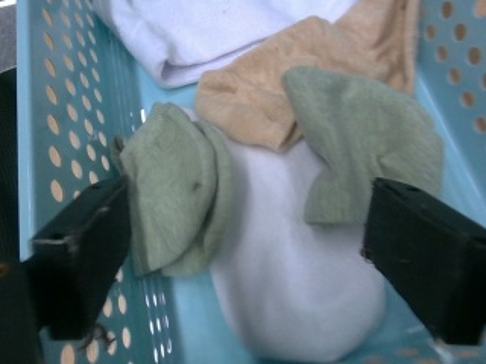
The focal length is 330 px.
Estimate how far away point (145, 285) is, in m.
0.176
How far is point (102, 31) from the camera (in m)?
0.229
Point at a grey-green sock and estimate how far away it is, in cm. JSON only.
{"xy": [363, 123], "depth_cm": 16.0}
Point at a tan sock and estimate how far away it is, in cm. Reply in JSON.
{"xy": [363, 46], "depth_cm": 19.5}
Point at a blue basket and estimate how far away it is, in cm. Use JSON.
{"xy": [88, 91], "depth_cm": 18.4}
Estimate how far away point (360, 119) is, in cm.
16.1
